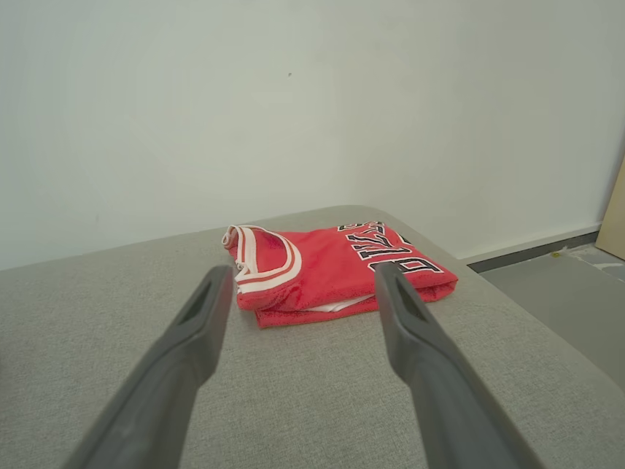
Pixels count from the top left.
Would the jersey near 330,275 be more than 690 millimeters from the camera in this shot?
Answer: no
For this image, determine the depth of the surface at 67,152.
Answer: 583 millimeters
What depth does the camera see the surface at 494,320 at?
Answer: 322 millimeters
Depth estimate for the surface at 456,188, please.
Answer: 811 millimeters
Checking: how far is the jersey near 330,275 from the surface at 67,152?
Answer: 506 millimeters
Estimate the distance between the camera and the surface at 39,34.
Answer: 524 millimeters
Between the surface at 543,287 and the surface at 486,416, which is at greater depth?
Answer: the surface at 543,287
